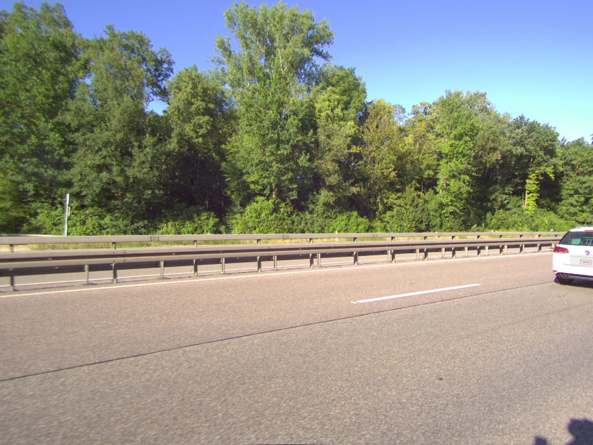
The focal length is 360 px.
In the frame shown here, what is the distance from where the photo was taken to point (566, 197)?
63178 millimetres

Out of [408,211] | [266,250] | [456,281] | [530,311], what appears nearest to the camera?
[530,311]

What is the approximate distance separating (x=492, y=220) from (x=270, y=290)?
53.2 meters

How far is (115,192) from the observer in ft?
108

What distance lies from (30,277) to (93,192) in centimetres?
2442

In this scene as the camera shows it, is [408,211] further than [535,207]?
No

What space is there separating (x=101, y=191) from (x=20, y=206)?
6.51m

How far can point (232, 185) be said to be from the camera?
132 ft

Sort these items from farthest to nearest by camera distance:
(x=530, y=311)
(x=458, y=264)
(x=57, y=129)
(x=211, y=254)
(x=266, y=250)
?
(x=57, y=129)
(x=458, y=264)
(x=266, y=250)
(x=211, y=254)
(x=530, y=311)

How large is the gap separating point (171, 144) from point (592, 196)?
6679 cm

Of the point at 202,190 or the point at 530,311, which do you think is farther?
the point at 202,190

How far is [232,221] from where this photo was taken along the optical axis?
35220 millimetres

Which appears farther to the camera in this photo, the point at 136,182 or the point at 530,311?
the point at 136,182

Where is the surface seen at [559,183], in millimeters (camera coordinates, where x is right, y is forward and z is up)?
(45787, 65073, 6596)

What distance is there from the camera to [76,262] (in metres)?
7.96

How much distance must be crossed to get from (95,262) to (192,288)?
2.57 metres

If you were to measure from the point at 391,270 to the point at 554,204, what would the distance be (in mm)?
70817

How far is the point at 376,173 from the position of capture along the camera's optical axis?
4230 centimetres

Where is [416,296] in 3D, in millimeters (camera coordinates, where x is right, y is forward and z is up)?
(2335, 7193, -1382)

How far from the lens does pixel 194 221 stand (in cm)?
3357

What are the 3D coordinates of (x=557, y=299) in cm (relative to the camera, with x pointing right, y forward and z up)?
(509, 726, -145)

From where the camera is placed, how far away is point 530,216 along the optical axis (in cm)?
5806

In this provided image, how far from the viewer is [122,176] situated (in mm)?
29252
